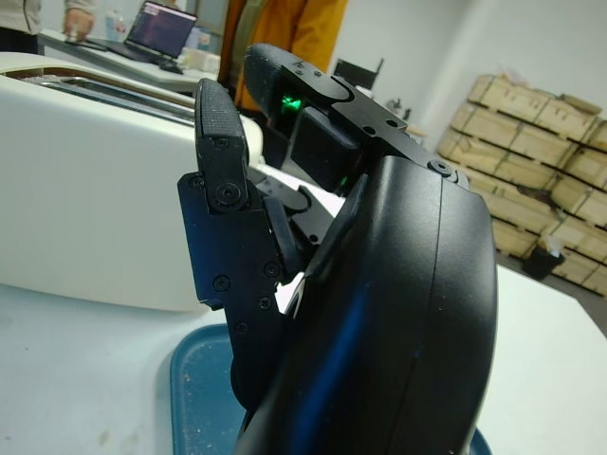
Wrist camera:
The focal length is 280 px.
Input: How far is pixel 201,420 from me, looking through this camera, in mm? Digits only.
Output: 187
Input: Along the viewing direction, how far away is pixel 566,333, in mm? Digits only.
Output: 403
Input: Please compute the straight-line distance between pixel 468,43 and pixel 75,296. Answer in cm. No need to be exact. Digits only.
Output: 376
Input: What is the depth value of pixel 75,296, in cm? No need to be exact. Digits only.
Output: 23
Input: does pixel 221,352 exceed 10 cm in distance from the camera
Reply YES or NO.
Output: YES
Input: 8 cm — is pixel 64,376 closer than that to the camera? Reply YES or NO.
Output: NO
